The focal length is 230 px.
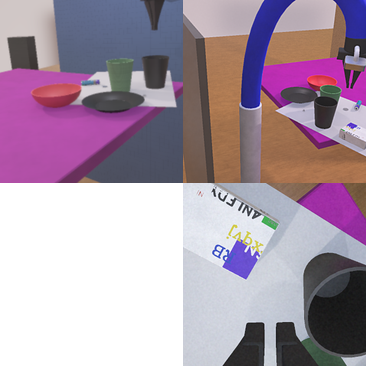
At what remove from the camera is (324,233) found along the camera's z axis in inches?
10.55

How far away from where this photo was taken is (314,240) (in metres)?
0.271

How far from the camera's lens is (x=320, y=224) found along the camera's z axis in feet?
0.868

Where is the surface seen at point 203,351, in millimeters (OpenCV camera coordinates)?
(-95, 102, 317)

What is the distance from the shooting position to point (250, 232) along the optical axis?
0.234 metres

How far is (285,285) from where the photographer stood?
289 millimetres

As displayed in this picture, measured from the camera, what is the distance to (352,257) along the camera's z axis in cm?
27.8

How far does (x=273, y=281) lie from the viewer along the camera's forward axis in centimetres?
28.6

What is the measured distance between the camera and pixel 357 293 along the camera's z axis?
262 mm

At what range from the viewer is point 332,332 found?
0.759 feet

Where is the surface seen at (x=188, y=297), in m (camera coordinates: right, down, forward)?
(-0.106, 0.028, 0.291)

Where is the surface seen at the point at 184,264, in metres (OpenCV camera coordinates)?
(-0.105, -0.011, 0.277)
